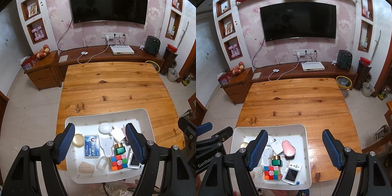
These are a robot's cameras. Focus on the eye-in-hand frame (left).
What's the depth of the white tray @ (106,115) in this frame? approximately 331 millimeters
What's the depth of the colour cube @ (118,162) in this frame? approximately 248 millimeters
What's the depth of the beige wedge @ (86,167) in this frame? approximately 284 millimeters
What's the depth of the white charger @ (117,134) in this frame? approximately 332 millimeters
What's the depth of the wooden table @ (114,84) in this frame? approximately 504 millimeters
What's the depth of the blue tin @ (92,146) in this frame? approximately 305 millimeters
